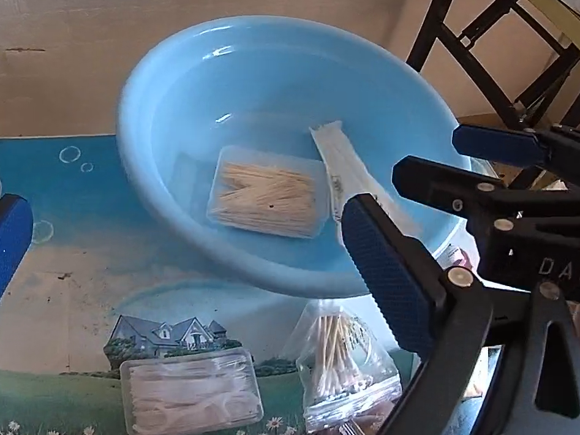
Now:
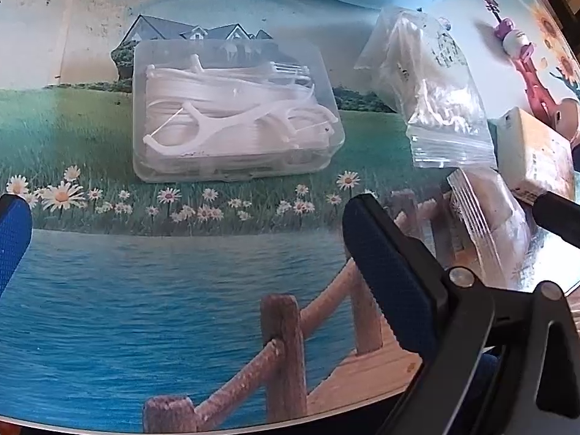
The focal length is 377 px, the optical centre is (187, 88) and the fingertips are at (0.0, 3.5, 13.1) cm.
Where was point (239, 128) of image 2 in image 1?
[193, 414]
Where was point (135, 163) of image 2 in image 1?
[128, 431]
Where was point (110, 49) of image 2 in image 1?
[102, 345]
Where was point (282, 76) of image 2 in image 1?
[224, 370]
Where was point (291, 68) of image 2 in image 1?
[235, 353]
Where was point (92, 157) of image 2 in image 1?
[100, 420]
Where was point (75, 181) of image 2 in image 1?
out of view
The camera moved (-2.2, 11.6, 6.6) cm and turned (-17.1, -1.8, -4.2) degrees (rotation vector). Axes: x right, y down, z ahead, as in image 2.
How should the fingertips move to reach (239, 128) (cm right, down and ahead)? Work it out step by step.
In image 1: (193, 414)
Lens distortion: too large to triangulate
Depth by eye ≈ 13.4 cm
Right of the camera = (x − centre x) × depth ÷ focal length = (239 − 187) × 13.4 ÷ 377 = 1.8 cm
Down from the camera = (y − centre y) × depth ÷ focal length = (128 − 88) × 13.4 ÷ 377 = 1.4 cm
Offset = (right, down, depth) − fingertips = (1.8, 1.4, 13.4) − (0.0, 3.5, 13.1) = (1.8, -2.1, 0.3) cm
Between the fingers? no
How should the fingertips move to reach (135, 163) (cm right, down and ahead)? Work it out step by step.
In image 1: (128, 431)
Lens distortion: too large to triangulate
Depth by eye ≈ 13.7 cm
Right of the camera = (x − centre x) × depth ÷ focal length = (135 − 187) × 13.7 ÷ 377 = -1.9 cm
Down from the camera = (y − centre y) × depth ÷ focal length = (163 − 88) × 13.7 ÷ 377 = 2.7 cm
Offset = (right, down, depth) − fingertips = (-1.9, 2.7, 13.7) − (0.0, 3.5, 13.1) = (-1.9, -0.8, 0.6) cm
Between the fingers? maybe
